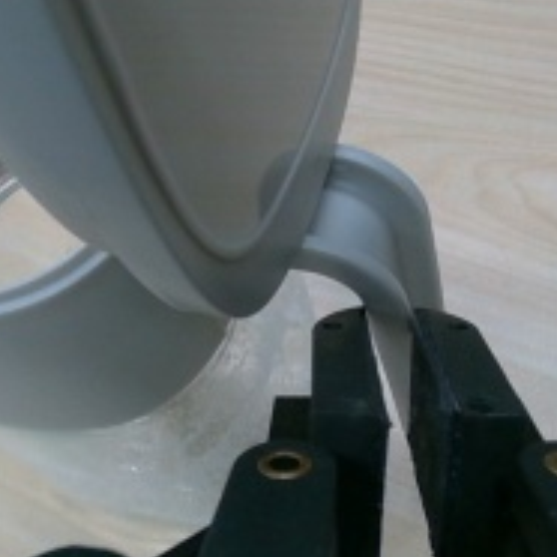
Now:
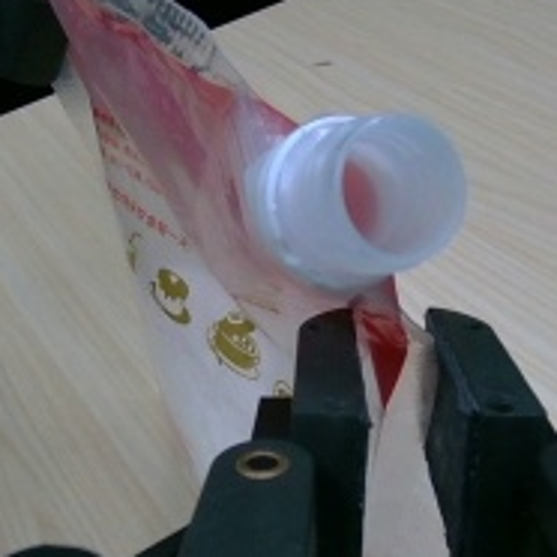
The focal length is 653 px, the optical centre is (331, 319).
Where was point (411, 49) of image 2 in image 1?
out of view
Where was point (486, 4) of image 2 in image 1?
out of view
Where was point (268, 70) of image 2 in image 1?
out of view
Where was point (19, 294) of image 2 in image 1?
out of view
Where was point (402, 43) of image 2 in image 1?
out of view
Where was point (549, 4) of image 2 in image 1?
out of view
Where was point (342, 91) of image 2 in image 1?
out of view
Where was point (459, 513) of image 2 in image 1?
on the gripper
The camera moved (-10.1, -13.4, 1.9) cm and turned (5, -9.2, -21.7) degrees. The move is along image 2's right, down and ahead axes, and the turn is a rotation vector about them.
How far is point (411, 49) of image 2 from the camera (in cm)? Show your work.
In image 1: out of view, so can't triangulate
Depth ~ 49.3 cm
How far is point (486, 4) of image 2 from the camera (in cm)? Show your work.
In image 1: out of view, so can't triangulate
Depth ~ 53.7 cm
